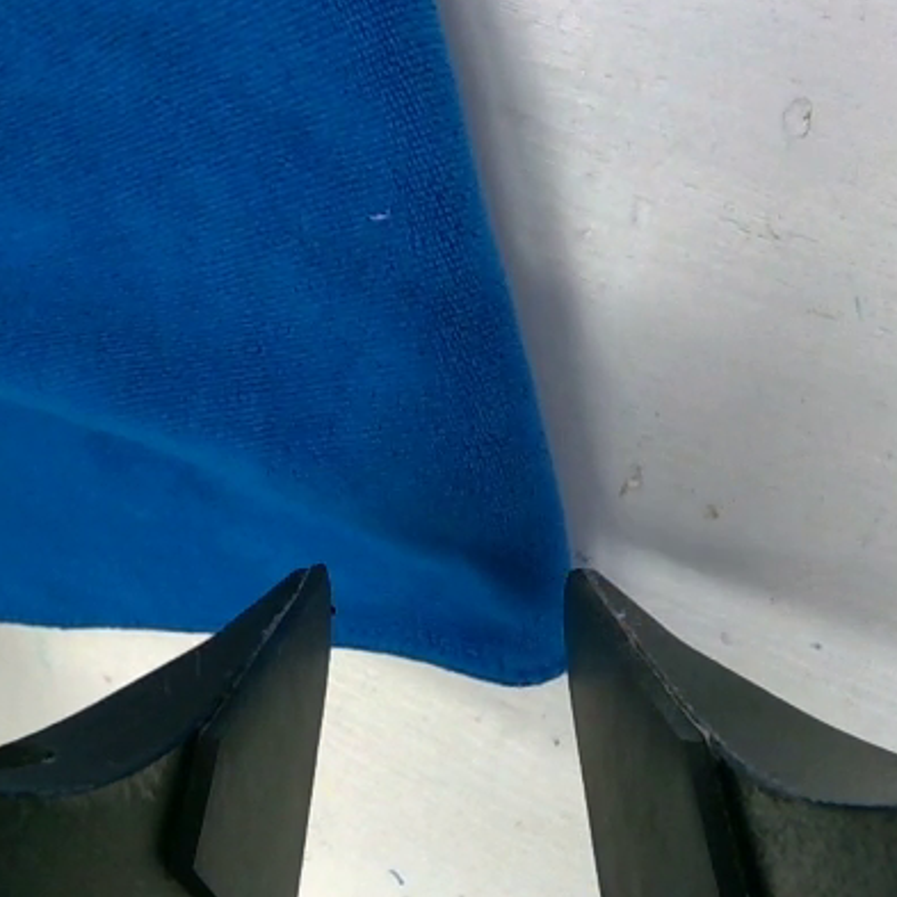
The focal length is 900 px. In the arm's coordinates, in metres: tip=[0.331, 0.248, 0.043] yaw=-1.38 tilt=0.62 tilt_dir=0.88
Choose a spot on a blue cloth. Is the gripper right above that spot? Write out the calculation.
Blue cloth: at (108, 306)
Spot straight below the gripper: (494, 536)
Error right in the image ≈ -0.079 m
Error up in the image ≈ 0.038 m
Image right, in the arm's axes = (cos(yaw), sin(yaw)) = (cos(-1.38), sin(-1.38)) = (0.190, -0.982)
Image up, in the arm's axes = (-sin(yaw), cos(yaw)) = (0.982, 0.190)
Move = error right * image right + error up * image up = -0.079 * (0.190, -0.982) + 0.038 * (0.982, 0.190) = (0.022, 0.085) m
Goal = tip + move = (0.331, 0.248) + (0.022, 0.085) = (0.353, 0.333) m
Length of the move = sqrt(0.022^2 + 0.085^2) = 0.088 m
Lined up (within 0.02 m)? 0.088 >= 0.02, so no
